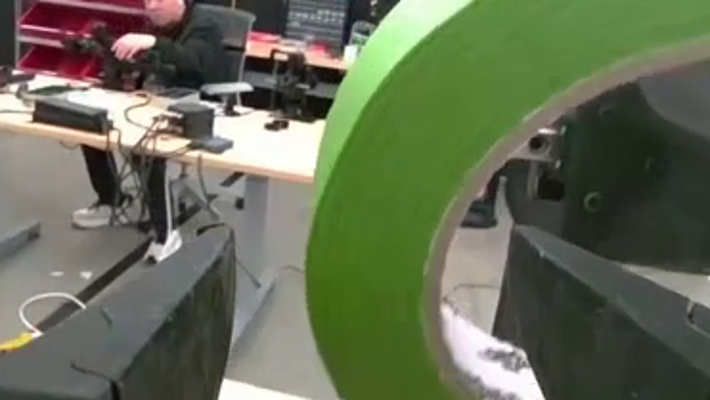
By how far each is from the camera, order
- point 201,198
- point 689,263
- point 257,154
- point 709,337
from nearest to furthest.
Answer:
1. point 709,337
2. point 689,263
3. point 257,154
4. point 201,198

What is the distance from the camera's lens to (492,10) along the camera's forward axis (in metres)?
0.080

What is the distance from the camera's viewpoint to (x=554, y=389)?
3.74 inches

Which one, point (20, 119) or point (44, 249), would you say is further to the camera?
point (44, 249)

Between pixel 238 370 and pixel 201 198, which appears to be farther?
pixel 201 198

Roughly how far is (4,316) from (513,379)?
104.44 inches

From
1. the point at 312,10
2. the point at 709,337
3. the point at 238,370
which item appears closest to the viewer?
the point at 709,337

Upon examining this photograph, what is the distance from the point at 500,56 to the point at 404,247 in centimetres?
3.1

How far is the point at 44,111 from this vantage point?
2.034 meters

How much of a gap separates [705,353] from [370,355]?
51 mm

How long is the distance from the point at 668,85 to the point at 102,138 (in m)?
2.054

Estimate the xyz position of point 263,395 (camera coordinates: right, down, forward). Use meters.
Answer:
(-0.118, 0.246, 0.801)

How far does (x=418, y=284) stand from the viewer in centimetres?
9.7

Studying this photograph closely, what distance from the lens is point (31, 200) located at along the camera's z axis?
10.963 ft

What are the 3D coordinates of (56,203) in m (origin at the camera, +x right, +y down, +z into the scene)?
(-1.650, 0.021, 3.334)

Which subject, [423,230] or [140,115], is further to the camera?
[140,115]

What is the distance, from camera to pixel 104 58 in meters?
2.696

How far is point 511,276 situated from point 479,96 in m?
0.037

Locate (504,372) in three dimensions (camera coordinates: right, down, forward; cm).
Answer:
(2.7, 3.2, 11.9)

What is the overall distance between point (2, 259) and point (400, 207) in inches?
121.82

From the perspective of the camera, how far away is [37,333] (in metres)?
2.258

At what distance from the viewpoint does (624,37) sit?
81 millimetres

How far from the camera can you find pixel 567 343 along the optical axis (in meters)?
0.090
